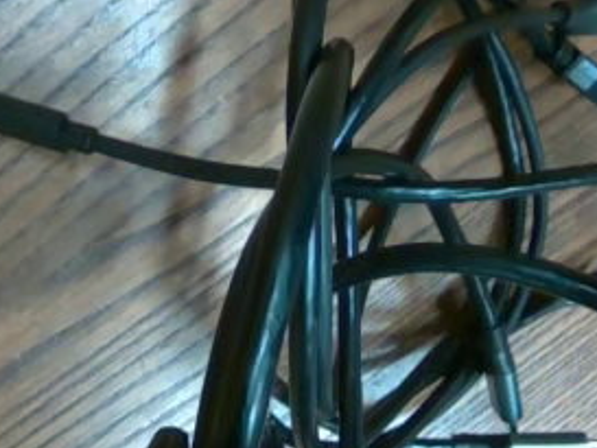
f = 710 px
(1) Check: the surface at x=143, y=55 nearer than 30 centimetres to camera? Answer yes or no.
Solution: Yes.
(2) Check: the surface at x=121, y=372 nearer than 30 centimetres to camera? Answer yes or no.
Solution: Yes.
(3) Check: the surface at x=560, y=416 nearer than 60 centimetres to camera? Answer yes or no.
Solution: Yes.
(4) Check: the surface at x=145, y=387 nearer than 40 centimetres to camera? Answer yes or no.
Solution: Yes.
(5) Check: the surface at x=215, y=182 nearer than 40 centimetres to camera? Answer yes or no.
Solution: Yes.
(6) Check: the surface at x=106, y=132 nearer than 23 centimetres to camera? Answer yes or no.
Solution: Yes.
